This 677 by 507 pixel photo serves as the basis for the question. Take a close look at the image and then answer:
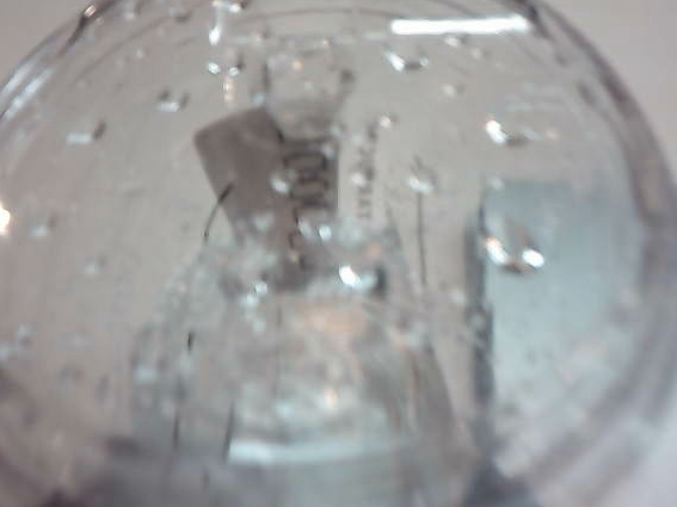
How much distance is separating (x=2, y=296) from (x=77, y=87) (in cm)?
11.7

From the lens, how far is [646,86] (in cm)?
24.3

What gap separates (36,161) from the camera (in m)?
0.239

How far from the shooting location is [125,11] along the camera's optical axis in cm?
30.2

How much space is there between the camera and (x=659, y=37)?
262mm

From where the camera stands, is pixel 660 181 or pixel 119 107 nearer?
pixel 660 181

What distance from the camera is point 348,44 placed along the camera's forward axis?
0.896 ft

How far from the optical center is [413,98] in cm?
24.7

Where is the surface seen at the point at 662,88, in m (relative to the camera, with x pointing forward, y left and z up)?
(0.242, -0.146, 0.075)

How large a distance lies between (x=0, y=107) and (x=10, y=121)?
0.014 m

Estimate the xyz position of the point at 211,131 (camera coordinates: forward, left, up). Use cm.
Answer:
(24.2, 5.6, 5.4)

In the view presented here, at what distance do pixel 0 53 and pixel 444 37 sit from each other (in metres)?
0.233

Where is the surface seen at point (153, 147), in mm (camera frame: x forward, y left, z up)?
(240, 81, 47)

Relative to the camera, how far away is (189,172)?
230 mm

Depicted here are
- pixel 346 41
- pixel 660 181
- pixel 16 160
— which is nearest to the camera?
pixel 660 181

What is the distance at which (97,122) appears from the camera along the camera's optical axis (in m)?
0.252

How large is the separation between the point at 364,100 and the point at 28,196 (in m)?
0.149

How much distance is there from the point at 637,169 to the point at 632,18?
0.361 ft

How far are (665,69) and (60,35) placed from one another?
307 mm

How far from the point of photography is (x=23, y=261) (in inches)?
8.21

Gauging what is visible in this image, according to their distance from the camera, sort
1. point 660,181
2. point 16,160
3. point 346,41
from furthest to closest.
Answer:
point 346,41
point 16,160
point 660,181

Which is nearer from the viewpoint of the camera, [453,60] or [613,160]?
[613,160]

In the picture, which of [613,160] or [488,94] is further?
[488,94]
